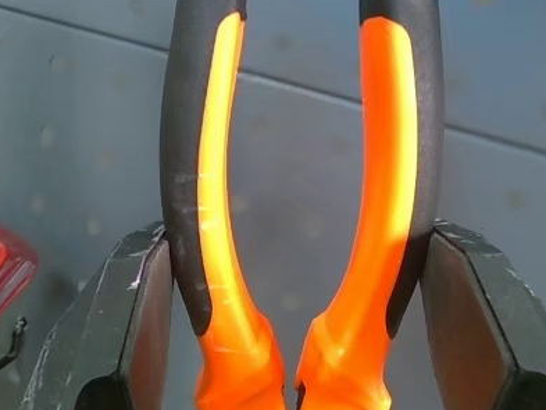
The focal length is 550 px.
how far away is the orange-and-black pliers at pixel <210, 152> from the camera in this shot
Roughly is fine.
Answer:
11 centimeters.
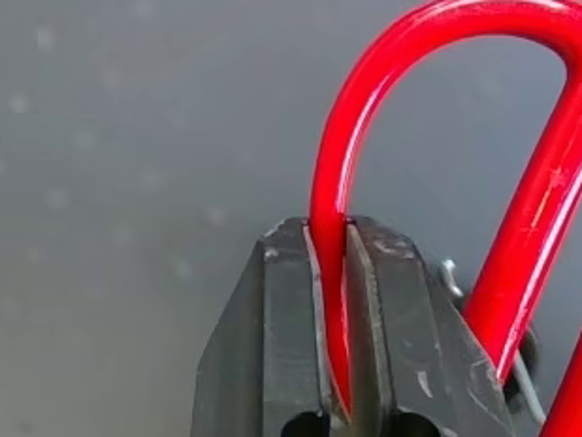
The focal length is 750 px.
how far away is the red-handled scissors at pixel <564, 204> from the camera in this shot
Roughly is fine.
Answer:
11 centimeters.
